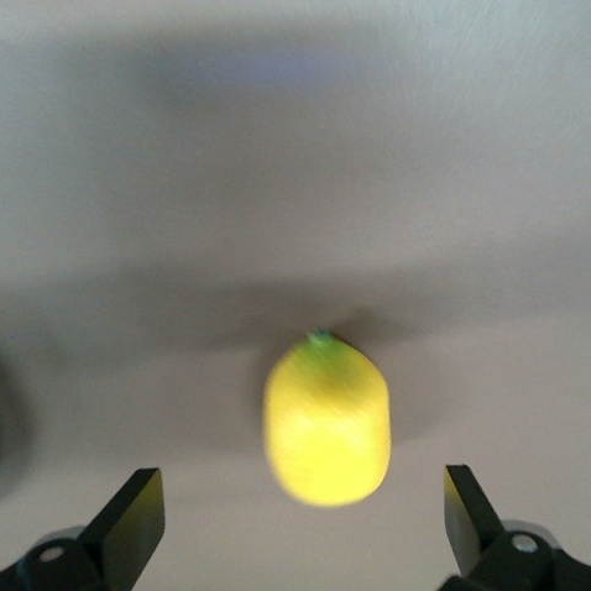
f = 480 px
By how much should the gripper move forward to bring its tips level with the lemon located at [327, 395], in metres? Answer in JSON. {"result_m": 0.046}
